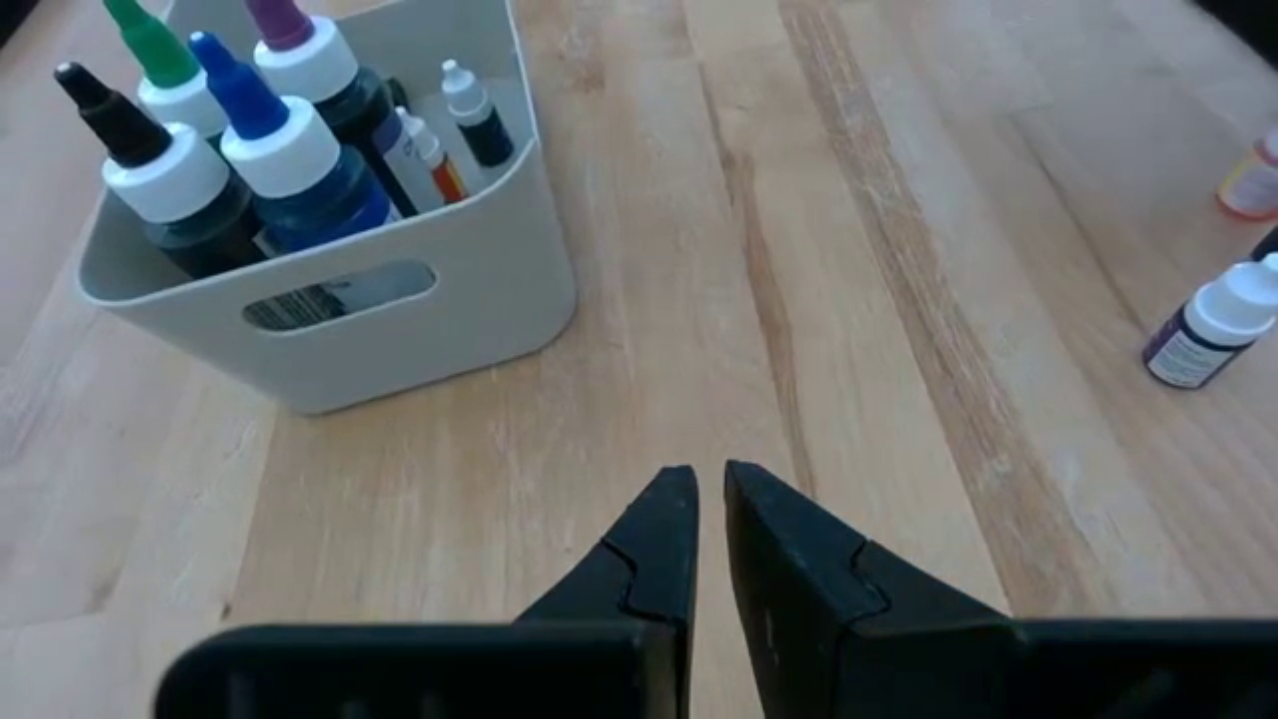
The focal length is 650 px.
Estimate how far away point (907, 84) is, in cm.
28.8
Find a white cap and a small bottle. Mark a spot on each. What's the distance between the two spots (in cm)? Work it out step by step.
White cap: at (166, 188), depth ~ 17.7 cm
Small bottle: at (1223, 320), depth ~ 17.1 cm
Gap across the image ~ 28.9 cm
Depth gap = 17.7 - 17.1 = 0.6 cm
Total distance = sqrt(gap across the image**2 + depth gap**2) = sqrt(28.9**2 + 0.6**2) = 28.9 cm
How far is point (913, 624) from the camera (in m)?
0.057
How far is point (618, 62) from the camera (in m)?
0.334
